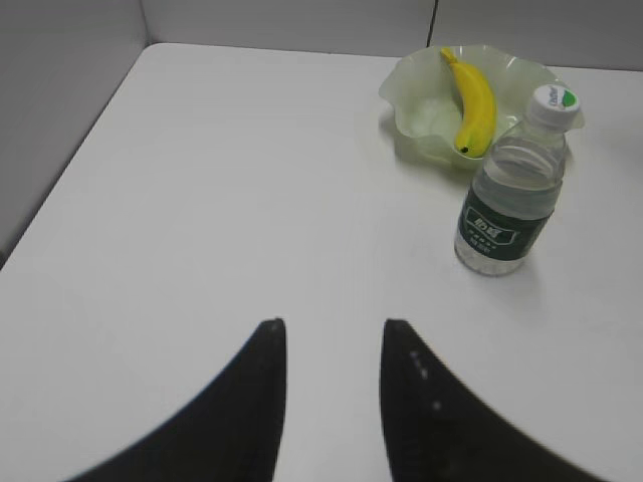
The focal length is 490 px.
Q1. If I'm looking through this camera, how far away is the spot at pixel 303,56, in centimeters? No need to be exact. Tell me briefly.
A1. Its depth is about 69 cm.

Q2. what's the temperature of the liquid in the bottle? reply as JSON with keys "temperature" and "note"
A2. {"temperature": null, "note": "can't tell the temperature from a photo"}

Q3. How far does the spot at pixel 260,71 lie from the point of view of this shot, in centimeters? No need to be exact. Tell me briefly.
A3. Roughly 66 cm.

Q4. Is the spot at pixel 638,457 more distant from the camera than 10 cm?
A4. Yes.

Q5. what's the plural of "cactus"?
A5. Cacti or cactuses

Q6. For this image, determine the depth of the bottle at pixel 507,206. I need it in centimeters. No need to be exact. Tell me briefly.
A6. 38 cm.

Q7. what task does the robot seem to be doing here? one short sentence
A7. It looks like a tabletop pick-and-place task, though the gripper isn't holding anything yet.

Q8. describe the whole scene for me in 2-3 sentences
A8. A white tabletop is mostly empty, with a pale green bowl holding a yellow banana near the far edge. A clear bottle with a white cap and a dark green label stands in front of the bowl, toward the right. Two dark gripper fingers reach in from the bottom of the view.

